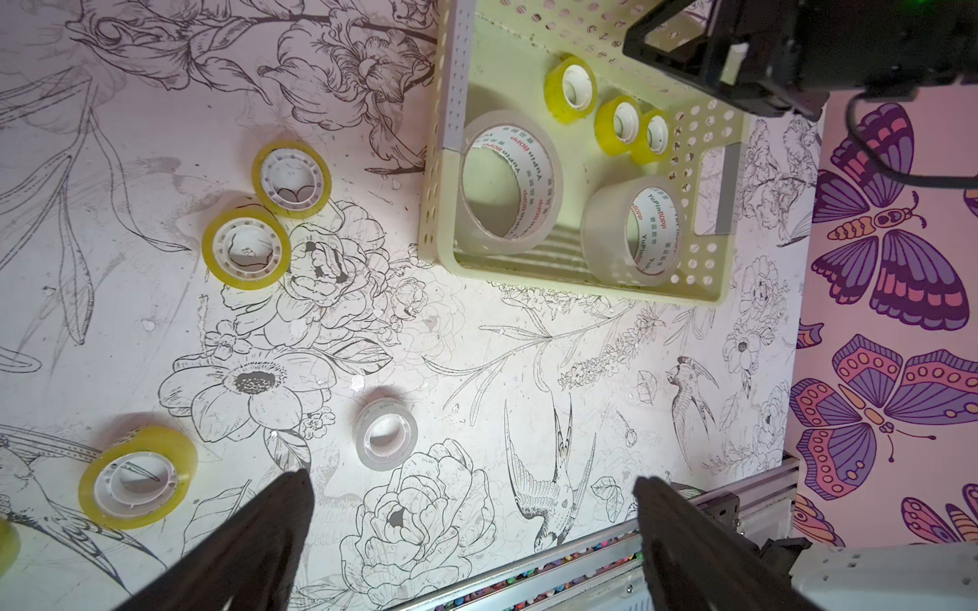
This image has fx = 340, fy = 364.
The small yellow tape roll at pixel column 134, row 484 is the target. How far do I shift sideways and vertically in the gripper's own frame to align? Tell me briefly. It's 206 mm left and 101 mm down.
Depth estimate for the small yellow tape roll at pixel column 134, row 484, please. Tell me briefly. About 209 mm.
